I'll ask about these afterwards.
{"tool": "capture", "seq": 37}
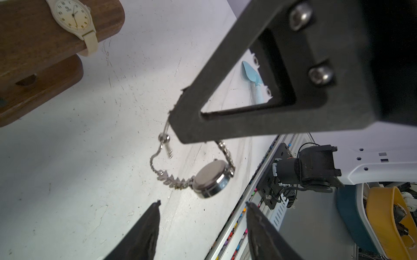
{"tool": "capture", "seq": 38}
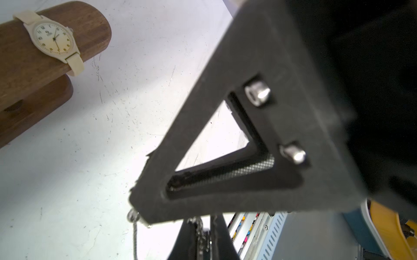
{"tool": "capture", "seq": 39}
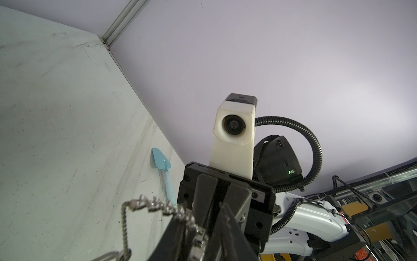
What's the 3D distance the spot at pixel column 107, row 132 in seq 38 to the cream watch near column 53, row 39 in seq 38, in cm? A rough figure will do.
12 cm
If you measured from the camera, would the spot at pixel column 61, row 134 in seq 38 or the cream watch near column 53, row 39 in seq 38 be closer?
Closer: the cream watch near column 53, row 39 in seq 38
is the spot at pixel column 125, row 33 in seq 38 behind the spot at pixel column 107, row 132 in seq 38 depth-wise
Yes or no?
Yes.
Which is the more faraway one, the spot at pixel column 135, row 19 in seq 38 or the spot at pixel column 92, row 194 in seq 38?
The more distant is the spot at pixel column 135, row 19 in seq 38.
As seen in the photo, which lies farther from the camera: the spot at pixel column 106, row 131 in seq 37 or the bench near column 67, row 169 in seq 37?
I'd go with the spot at pixel column 106, row 131 in seq 37.
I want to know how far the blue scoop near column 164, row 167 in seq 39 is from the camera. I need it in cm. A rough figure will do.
Close to 51 cm.
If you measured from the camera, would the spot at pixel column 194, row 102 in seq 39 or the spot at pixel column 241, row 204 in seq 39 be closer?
Looks like the spot at pixel column 241, row 204 in seq 39.
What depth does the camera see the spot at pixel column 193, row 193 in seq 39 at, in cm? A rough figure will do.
Roughly 16 cm.
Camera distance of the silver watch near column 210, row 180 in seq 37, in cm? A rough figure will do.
Estimated at 9 cm.
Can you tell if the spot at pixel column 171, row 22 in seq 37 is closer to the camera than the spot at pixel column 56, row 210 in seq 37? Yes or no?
No.
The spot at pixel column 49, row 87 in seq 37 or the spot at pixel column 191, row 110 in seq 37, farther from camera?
Looks like the spot at pixel column 49, row 87 in seq 37.
